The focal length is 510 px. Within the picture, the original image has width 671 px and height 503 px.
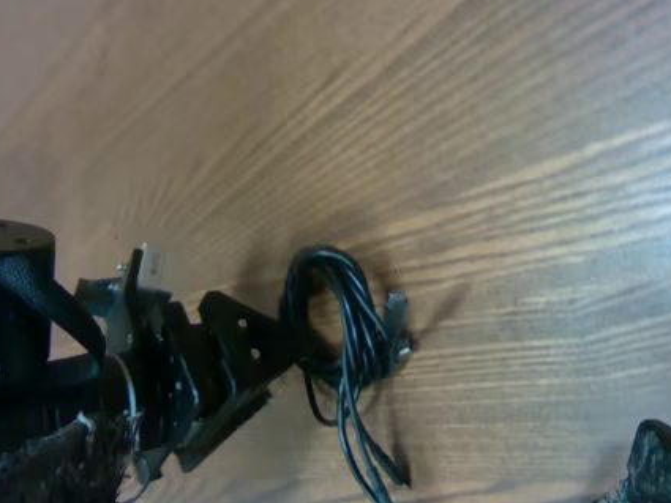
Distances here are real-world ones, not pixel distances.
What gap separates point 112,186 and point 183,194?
153 millimetres

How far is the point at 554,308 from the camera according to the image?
0.840ft

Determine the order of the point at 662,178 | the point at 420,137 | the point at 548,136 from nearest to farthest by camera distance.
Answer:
the point at 662,178
the point at 548,136
the point at 420,137

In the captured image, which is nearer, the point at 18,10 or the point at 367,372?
the point at 367,372

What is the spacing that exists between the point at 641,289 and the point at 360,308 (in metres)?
0.159

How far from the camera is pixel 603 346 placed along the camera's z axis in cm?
23.9

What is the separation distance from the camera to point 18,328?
22.0cm

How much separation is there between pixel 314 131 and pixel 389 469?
0.786 feet

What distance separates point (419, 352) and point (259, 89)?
254 millimetres

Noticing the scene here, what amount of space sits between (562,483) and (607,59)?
0.707 feet

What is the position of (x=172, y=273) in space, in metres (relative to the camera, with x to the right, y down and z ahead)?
(-0.157, 0.022, 0.517)

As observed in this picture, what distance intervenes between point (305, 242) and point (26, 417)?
204 mm

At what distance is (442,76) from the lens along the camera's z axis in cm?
30.6

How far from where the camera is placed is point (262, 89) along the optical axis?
425 mm

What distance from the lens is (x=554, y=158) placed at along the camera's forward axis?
0.257m

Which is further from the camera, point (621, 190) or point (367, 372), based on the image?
point (367, 372)

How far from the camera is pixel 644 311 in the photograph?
227mm

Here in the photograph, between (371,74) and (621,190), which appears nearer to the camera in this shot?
(621,190)

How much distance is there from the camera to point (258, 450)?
422mm

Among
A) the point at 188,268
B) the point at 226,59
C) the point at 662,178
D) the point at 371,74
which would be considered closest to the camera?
the point at 662,178

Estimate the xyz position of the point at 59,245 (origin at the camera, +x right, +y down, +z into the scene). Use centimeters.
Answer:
(-36.9, -0.9, 72.3)

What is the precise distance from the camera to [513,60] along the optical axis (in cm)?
27.5

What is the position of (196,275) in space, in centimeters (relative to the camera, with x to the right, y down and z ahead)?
(-12.7, 2.2, 48.8)
